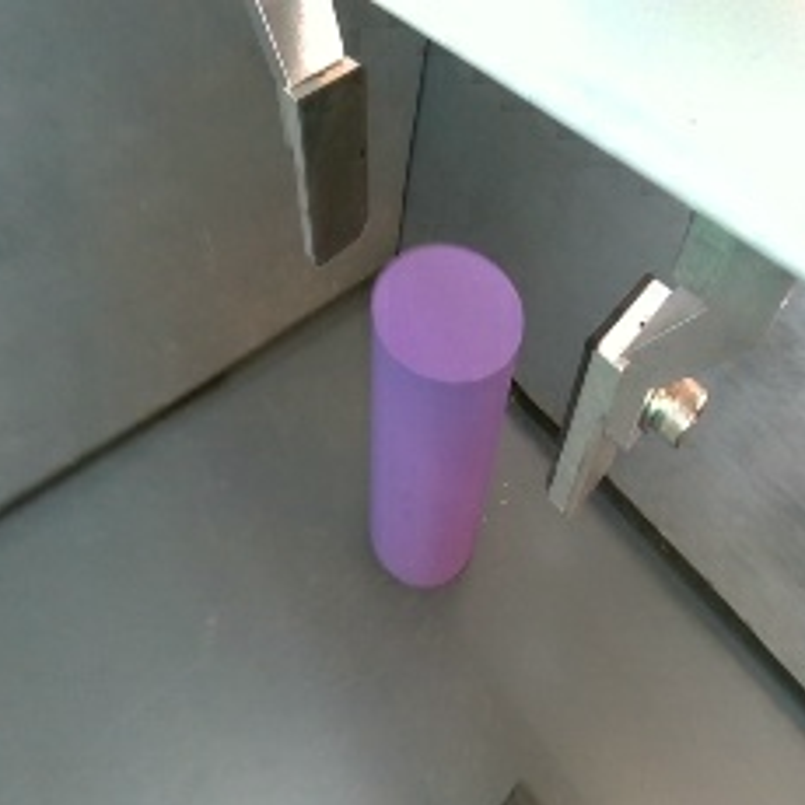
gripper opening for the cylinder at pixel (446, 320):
45 mm
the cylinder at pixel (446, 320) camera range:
177 mm
